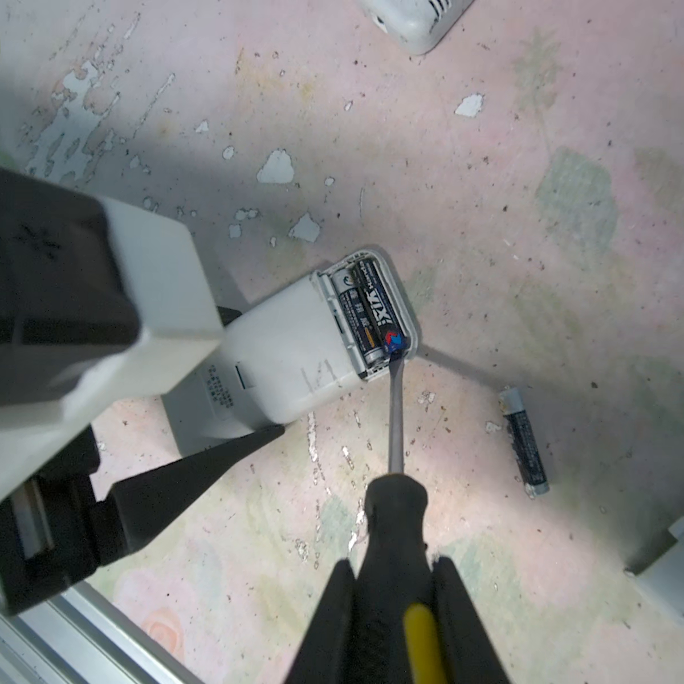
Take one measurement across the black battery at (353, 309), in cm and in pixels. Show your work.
Actual size ≈ 4.4 cm
Edge pixels: (337, 271), (376, 360)
Apparent size = √((376 − 337)² + (360 − 271)²) = 97 px
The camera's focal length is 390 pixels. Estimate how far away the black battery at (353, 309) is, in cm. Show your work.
Distance = focal length × actual size ÷ apparent size = 390 × 4.4 ÷ 97 = 17.7 cm
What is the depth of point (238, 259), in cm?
20.7
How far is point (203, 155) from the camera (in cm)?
21.5
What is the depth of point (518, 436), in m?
0.16
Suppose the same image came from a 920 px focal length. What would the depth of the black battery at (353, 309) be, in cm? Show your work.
Distance = focal length × actual size ÷ apparent size = 920 × 4.4 ÷ 97 = 41.7 cm
